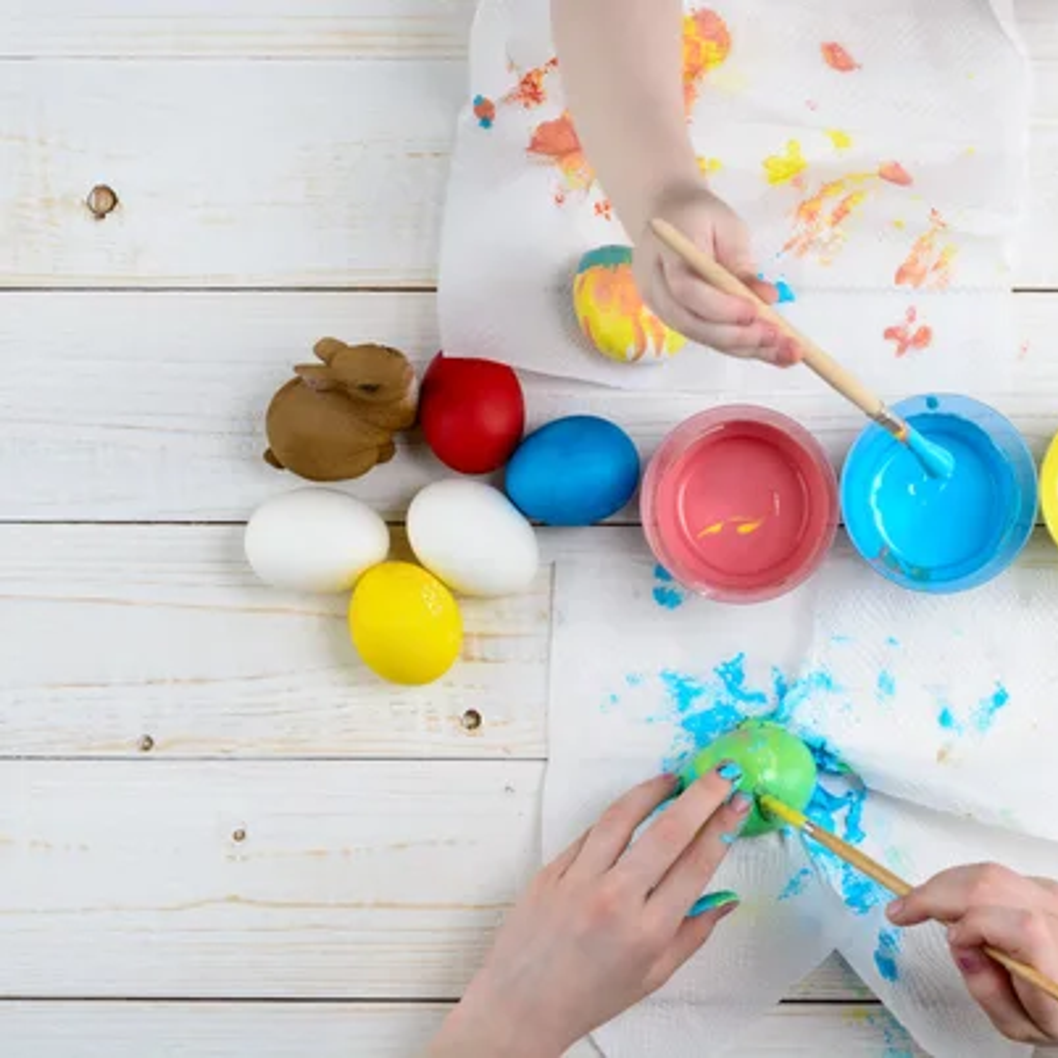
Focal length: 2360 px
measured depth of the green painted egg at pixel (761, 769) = 93 centimetres
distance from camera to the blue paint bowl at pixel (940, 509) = 98 centimetres
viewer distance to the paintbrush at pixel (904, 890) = 89 centimetres
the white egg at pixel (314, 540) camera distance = 95 centimetres
